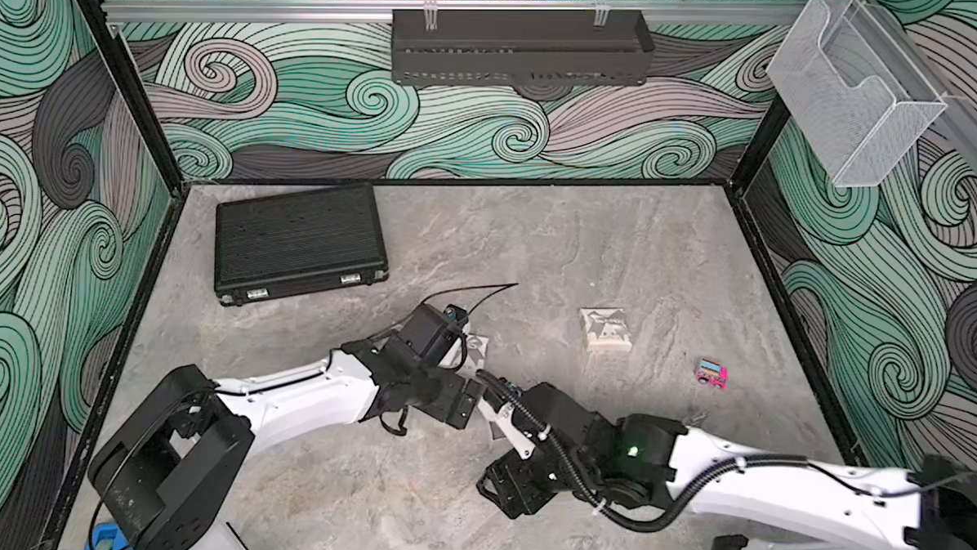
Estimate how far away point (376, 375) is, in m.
0.626
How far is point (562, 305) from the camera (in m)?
1.052
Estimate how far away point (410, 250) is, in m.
1.125
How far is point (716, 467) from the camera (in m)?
0.521
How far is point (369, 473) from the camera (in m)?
0.861
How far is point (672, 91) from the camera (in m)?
1.120
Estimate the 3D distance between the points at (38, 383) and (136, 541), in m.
0.543
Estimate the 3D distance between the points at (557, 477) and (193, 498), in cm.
38.7
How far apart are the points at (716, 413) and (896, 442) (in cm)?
24.5
